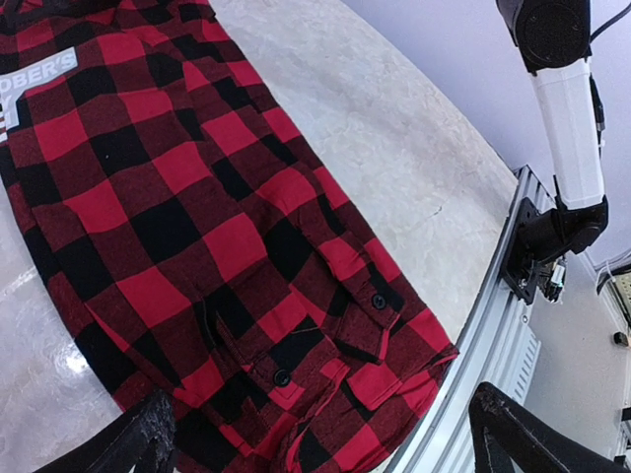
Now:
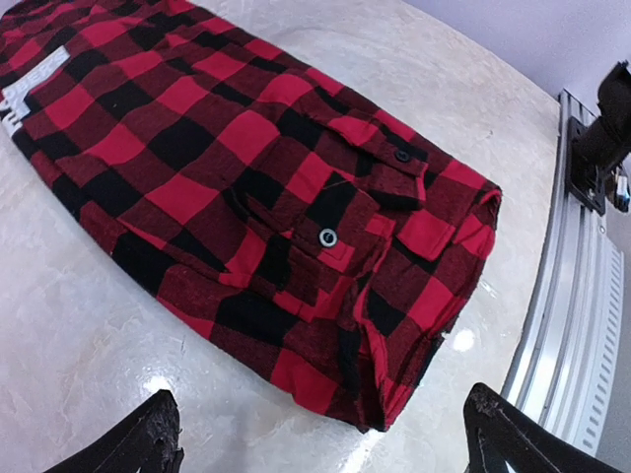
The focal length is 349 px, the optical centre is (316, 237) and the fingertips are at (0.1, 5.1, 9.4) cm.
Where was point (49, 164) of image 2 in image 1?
[26, 206]
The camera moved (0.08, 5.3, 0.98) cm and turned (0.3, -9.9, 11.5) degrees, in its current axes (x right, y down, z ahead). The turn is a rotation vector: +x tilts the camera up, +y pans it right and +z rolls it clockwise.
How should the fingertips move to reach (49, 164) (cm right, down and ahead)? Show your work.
In image 1: (26, 206)
Lens distortion: too large to triangulate
Depth by eye ~ 20.9 cm
Right of the camera ~ -20.5 cm
Down from the camera ~ -5.6 cm
From the fingertips = (right, down, depth) - fingertips = (-20.5, -5.6, 20.9) - (0.1, 5.1, 9.4) = (-20.6, -10.7, 11.5) cm
Between the fingers? no
